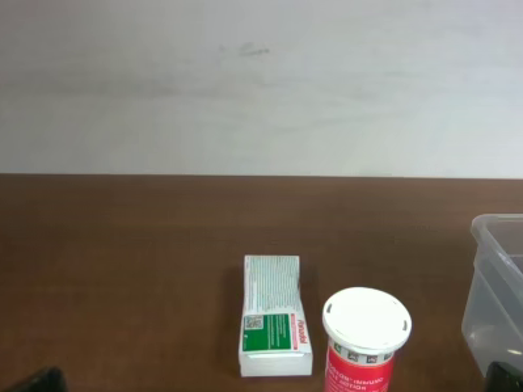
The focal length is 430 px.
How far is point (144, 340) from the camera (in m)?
0.339
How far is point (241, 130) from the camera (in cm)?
59.1
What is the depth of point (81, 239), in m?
0.469
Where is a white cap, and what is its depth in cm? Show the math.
Location: (366, 316)
Edges: (324, 306), (408, 335)
Apparent span = sqrt((408 - 324)^2 + (335 - 306)^2) = 89 px
Physical span: about 3.3 cm
Distance from the camera = focal length * physical span / apparent span = 430 * 3.3 / 89 = 15.9 cm
